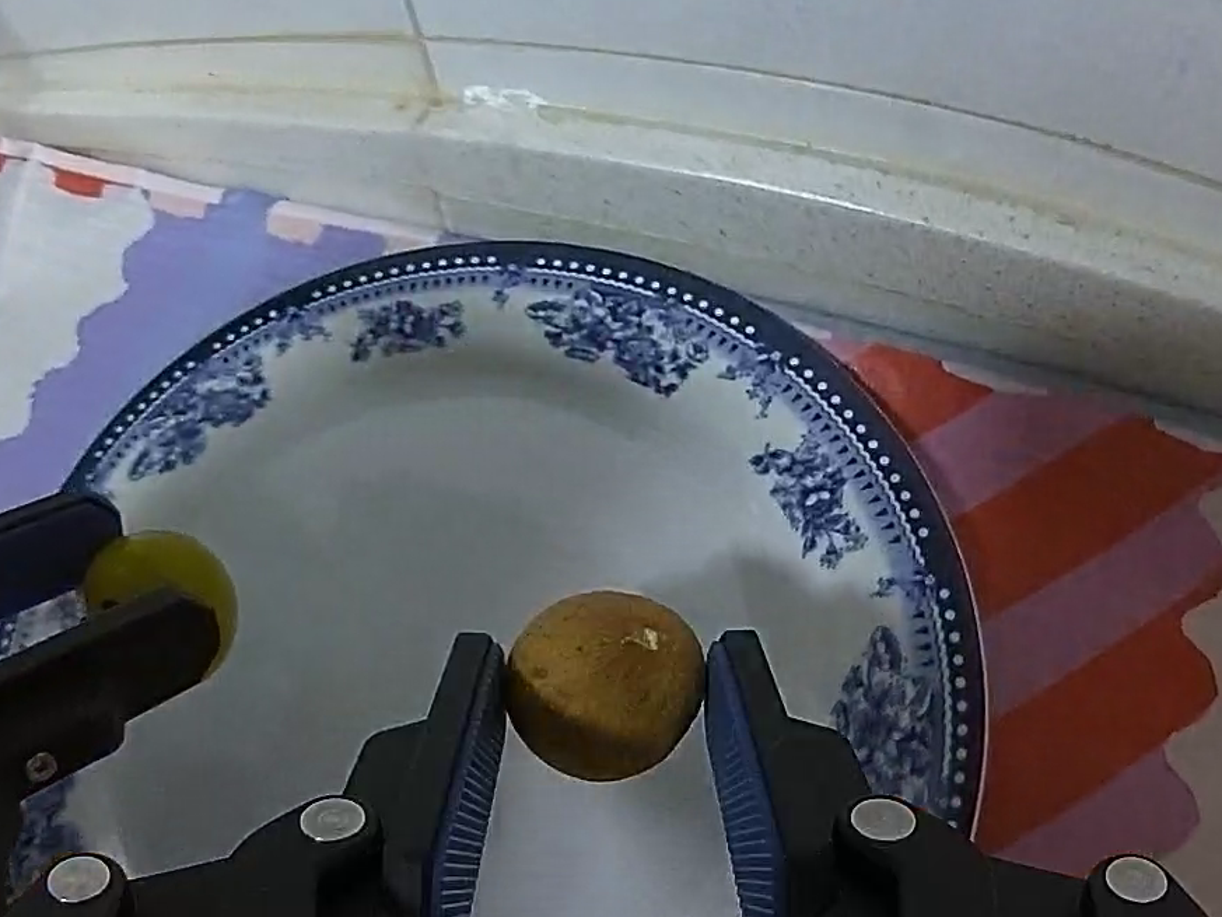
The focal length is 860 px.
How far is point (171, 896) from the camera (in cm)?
6.5
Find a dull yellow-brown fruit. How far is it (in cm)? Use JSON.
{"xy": [604, 676], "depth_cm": 11.1}
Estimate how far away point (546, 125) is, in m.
0.196
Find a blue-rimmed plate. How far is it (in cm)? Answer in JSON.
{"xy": [417, 450], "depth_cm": 19.6}
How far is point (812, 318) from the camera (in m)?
0.194
